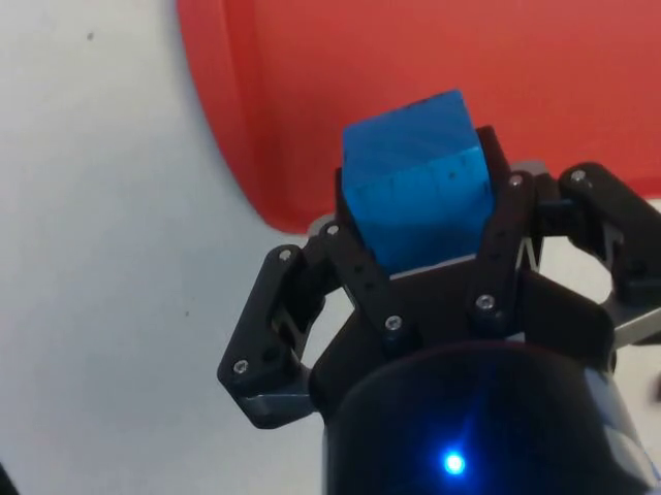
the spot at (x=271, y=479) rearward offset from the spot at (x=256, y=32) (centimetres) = 19.6
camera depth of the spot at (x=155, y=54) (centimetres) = 34.6
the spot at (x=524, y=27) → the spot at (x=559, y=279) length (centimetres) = 17.6
